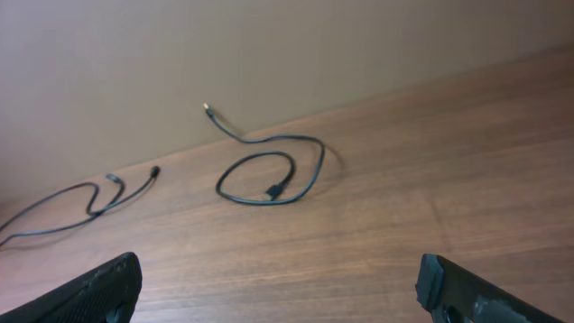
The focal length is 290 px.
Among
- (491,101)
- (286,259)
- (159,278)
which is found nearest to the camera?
(286,259)

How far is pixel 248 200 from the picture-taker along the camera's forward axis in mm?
419

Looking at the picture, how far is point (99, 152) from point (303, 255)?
626 millimetres

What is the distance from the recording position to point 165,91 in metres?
0.604

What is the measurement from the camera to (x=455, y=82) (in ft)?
1.691

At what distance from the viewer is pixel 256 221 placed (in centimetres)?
38.1

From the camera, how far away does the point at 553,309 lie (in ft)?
0.657

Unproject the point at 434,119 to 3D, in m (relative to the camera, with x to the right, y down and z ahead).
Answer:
(0.222, -0.063, 0.440)

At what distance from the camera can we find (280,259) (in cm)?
31.5

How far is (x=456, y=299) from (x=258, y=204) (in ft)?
1.123

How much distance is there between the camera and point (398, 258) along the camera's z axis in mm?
270

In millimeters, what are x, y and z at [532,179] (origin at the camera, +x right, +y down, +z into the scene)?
(247, 18, 294)

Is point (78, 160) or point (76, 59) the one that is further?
point (78, 160)

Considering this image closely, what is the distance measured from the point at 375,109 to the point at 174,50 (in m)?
0.396

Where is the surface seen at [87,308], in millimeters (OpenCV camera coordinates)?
(-47, 35, 68)

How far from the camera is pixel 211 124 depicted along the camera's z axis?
637mm

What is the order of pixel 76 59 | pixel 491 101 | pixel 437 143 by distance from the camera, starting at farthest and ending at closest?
pixel 76 59, pixel 491 101, pixel 437 143

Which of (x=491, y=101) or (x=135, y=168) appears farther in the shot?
(x=135, y=168)

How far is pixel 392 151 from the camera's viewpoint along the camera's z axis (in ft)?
1.347

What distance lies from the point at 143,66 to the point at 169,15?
0.388 ft

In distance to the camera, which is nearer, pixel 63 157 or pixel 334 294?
pixel 334 294

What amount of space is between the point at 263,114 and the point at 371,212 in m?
0.357

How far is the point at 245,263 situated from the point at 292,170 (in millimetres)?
168
